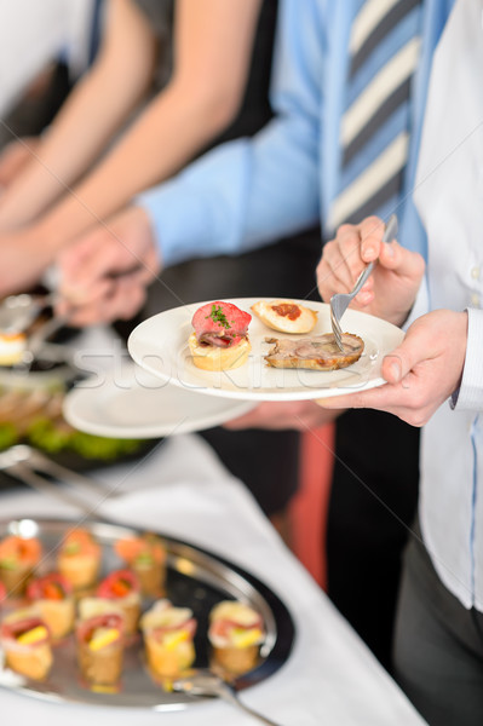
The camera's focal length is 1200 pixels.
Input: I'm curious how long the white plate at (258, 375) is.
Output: 24.1 cm
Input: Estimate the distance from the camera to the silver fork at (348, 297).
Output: 110.8 cm
